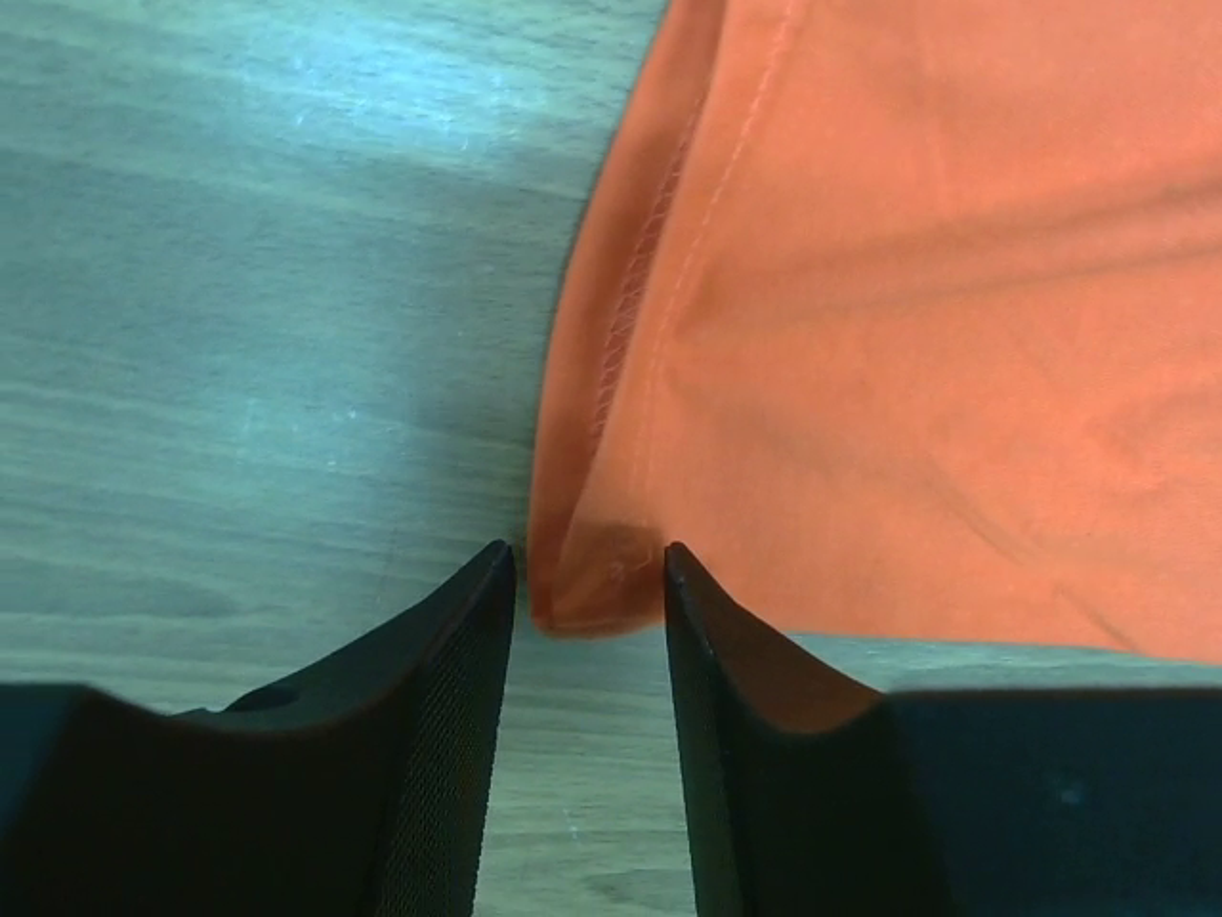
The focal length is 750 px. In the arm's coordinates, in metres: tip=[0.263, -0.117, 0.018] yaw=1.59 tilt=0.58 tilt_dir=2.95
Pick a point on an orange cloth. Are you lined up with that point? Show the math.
Orange cloth: at (888, 333)
Where the gripper would land: (581, 551)
Error right in the picture ~ 0.062 m
Error up in the picture ~ 0.044 m
Picture right, in the arm's axes = (cos(yaw), sin(yaw)) = (cos(1.59), sin(1.59)) = (-0.019, 1.000)
Picture up, in the arm's axes = (-sin(yaw), cos(yaw)) = (-1.000, -0.019)
Move = error right * picture right + error up * picture up = 0.062 * (-0.019, 1.000) + 0.044 * (-1.000, -0.019) = (-0.045, 0.061) m
Target = tip + move = (0.263, -0.117) + (-0.045, 0.061) = (0.218, -0.056) m
Distance to move = sqrt((-0.045)**2 + 0.061**2) = 0.076 m
Lined up (within 0.02 m)? 0.076 >= 0.02, so no
